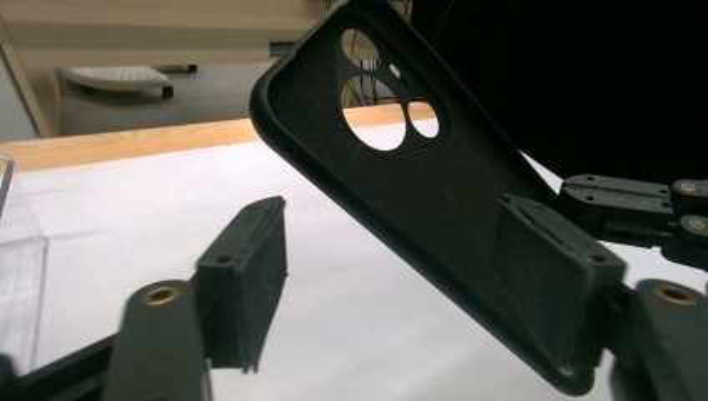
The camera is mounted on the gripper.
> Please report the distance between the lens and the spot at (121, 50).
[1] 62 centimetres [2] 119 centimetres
2
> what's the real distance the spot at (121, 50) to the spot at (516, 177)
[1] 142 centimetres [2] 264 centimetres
1
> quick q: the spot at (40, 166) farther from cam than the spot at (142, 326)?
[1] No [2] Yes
2
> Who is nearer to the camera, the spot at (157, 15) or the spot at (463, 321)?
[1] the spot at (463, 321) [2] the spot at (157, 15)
1
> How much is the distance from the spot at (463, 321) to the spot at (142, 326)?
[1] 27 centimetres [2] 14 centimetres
1
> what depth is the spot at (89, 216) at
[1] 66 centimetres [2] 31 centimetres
2
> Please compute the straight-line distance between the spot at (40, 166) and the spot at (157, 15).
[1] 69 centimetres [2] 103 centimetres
2
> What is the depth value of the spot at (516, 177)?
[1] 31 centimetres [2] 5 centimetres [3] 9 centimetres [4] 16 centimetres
4
